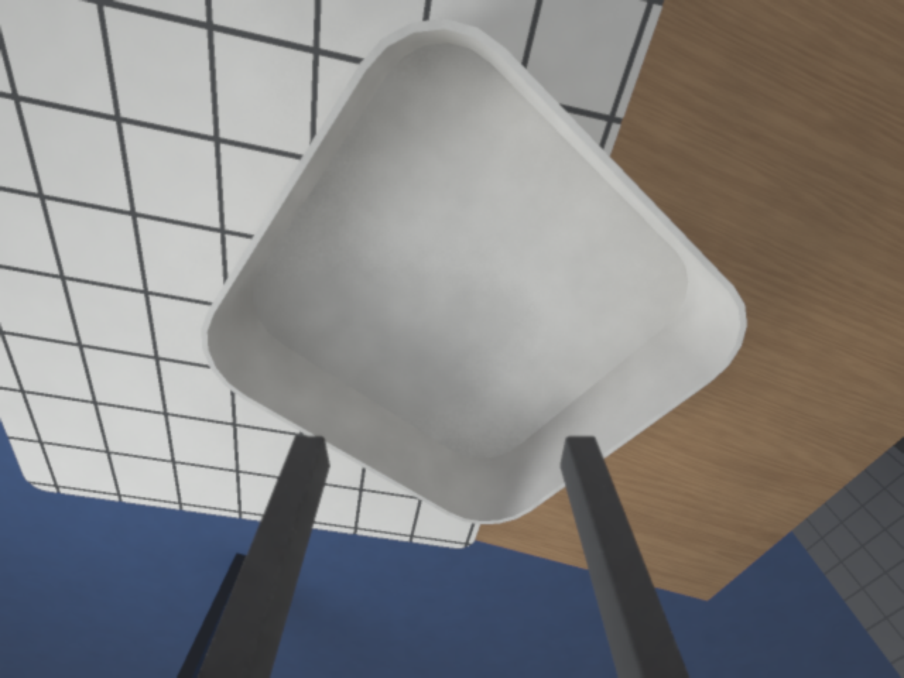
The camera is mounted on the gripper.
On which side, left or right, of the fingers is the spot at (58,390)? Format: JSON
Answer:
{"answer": "left"}
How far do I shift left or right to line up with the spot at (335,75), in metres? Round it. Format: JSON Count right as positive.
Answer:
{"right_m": -0.05}
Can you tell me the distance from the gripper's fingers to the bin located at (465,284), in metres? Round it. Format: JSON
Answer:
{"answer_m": 0.12}
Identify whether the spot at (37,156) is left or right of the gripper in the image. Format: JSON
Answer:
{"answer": "left"}
